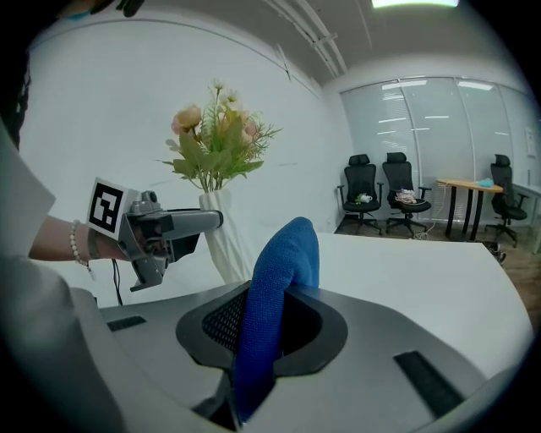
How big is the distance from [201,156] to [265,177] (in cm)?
64.5

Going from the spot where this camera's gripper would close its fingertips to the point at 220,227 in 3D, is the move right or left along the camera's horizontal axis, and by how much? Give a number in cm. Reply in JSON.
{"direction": "left", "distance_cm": 6.4}

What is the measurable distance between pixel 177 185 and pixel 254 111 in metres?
0.663

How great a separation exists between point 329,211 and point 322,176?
0.475 meters

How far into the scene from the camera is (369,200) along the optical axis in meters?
1.651

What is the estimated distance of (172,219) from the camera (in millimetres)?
135

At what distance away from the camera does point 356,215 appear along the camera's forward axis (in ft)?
7.089

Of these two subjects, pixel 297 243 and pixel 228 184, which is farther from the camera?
pixel 228 184

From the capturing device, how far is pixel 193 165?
5.97 inches

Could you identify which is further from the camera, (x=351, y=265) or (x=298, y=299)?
(x=351, y=265)

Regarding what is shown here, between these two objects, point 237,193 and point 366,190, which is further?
point 366,190

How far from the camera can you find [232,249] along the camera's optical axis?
188 millimetres

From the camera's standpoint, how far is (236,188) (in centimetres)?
61.8

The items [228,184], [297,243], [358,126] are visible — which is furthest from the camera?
[358,126]

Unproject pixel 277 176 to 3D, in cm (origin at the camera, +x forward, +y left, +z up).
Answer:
(84.6, -5.8, 27.8)

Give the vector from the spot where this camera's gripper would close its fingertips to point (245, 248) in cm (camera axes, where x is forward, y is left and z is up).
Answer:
(9.6, 3.1, 0.3)

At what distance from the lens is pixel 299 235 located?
0.099 metres

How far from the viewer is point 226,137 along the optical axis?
0.518ft

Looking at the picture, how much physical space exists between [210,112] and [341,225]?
234.5 cm

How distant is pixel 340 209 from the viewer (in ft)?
6.745

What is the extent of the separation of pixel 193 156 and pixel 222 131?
0.053 metres

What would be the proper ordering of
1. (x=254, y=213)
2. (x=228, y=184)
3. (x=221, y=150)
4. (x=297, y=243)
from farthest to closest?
(x=254, y=213), (x=228, y=184), (x=221, y=150), (x=297, y=243)

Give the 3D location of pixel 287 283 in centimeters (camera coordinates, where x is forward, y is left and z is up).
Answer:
(7.6, -1.2, -4.2)

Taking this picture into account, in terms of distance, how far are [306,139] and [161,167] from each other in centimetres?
124.6

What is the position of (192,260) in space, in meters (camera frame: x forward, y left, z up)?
(0.464, 0.314, -0.176)

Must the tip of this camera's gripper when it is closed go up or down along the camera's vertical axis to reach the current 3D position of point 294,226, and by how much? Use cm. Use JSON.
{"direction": "up", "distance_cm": 4.5}

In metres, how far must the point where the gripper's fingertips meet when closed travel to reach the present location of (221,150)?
0.167
